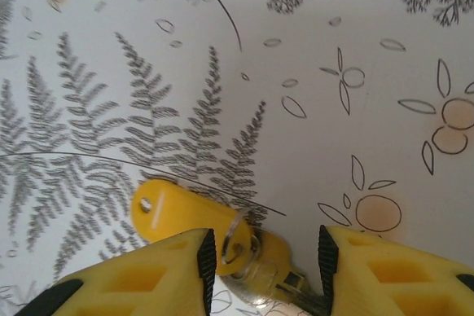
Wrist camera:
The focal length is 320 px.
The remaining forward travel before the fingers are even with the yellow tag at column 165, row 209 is 1.7 centimetres.
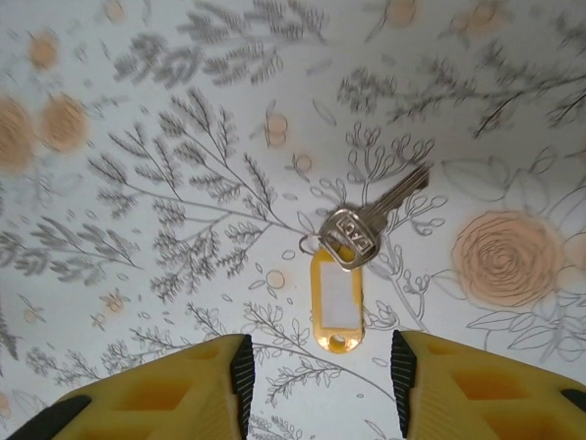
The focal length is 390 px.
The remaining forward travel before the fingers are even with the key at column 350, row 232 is 7.2 centimetres.
